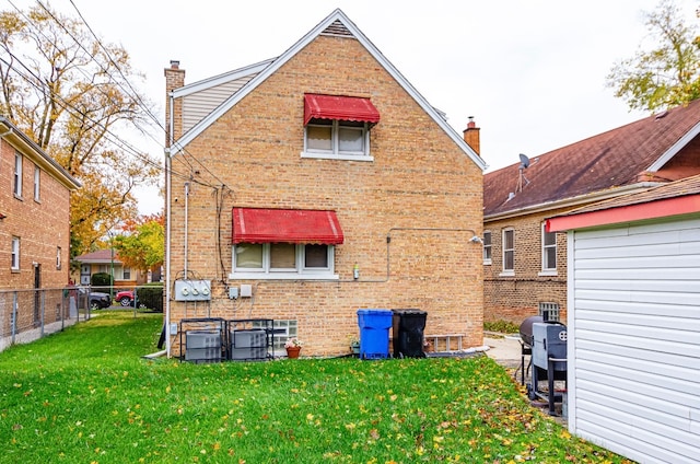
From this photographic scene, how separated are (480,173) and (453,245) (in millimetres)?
2094

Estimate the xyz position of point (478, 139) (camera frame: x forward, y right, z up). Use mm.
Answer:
(16922, 3952, 2842)

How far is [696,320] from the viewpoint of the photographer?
5621 mm

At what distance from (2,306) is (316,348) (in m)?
8.61

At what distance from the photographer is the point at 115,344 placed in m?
15.4

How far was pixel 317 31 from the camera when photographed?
542 inches

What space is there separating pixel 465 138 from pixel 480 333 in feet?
20.6

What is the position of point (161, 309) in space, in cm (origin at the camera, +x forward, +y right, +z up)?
(2986, -1024, -418)

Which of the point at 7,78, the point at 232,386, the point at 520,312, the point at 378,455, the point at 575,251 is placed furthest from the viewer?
the point at 7,78

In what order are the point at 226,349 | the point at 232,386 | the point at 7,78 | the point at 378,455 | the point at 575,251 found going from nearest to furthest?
1. the point at 378,455
2. the point at 575,251
3. the point at 232,386
4. the point at 226,349
5. the point at 7,78

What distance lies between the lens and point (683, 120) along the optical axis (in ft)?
56.3

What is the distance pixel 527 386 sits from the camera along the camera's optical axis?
951cm

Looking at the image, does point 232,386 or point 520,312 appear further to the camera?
point 520,312

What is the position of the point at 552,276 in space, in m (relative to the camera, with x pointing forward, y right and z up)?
(18.59, 6.86, -1.50)

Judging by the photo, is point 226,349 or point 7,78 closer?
point 226,349

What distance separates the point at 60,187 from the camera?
80.4 feet

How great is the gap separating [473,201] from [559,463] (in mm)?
9257

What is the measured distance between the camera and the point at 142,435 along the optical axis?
6.98m

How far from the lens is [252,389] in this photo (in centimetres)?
930

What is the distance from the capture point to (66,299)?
73.6 ft

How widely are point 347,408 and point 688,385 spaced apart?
4.39m

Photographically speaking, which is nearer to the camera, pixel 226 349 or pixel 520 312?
pixel 226 349

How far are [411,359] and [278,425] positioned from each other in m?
5.80
